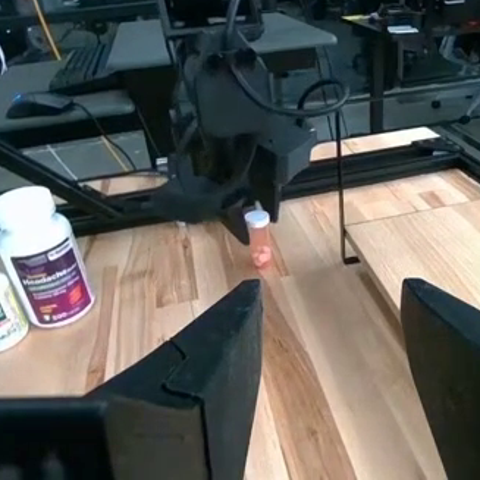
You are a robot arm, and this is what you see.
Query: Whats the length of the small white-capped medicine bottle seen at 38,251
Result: 0.135 m
